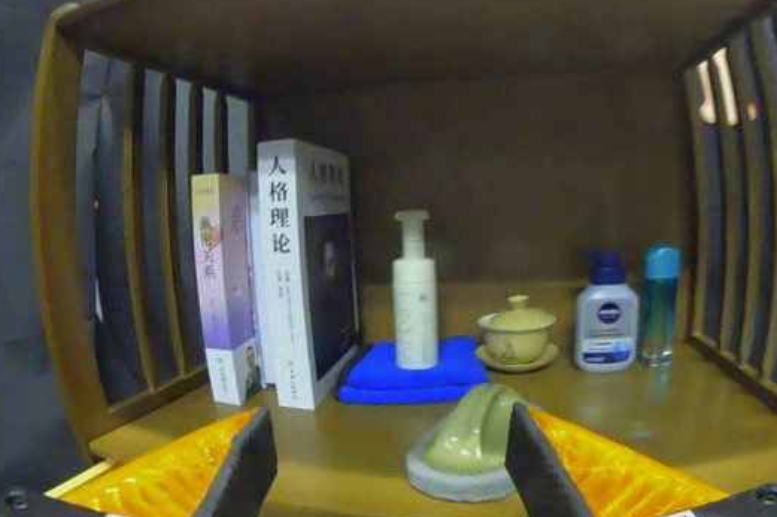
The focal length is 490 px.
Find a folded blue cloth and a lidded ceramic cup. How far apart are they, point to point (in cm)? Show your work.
Folded blue cloth: at (407, 385), depth: about 42.1 cm
Lidded ceramic cup: at (516, 335), depth: about 46.2 cm
Difference across the image: about 11.5 cm
Depth difference = 46.2 - 42.1 = 4.1 cm
Distance = sqrt(difference across the image^2 + depth difference^2) = sqrt(11.5^2 + 4.1^2) = 12.2 cm
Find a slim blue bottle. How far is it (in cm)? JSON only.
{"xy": [658, 306], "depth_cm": 43.9}
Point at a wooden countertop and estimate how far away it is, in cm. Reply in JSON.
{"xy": [327, 481], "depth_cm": 28.3}
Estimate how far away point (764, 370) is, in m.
0.309
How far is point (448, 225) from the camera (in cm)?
57.8
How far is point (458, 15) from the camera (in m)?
0.369
